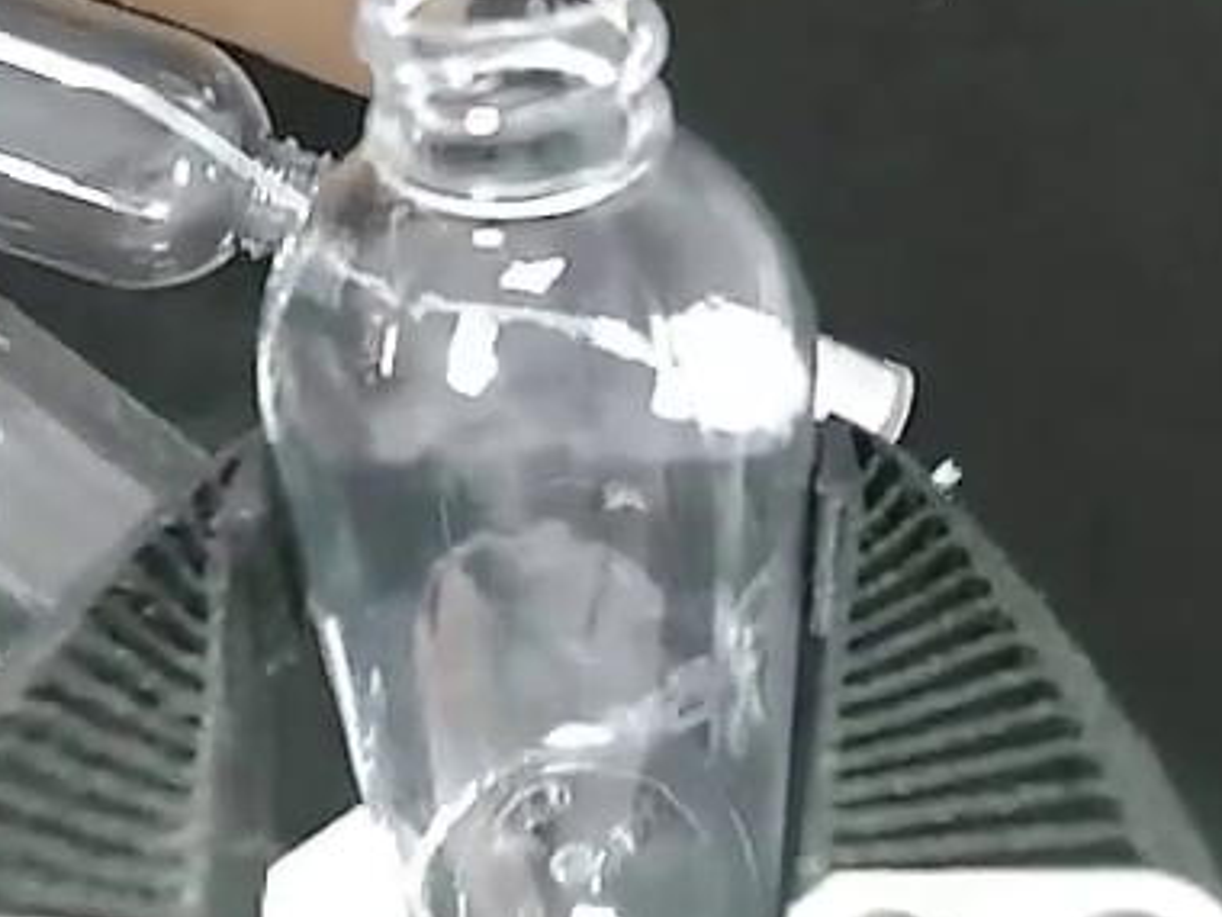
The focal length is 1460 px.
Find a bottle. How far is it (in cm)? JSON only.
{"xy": [535, 323], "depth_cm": 10.8}
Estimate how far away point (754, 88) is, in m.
0.285
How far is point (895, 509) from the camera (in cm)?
11.8
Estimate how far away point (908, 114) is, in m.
0.289
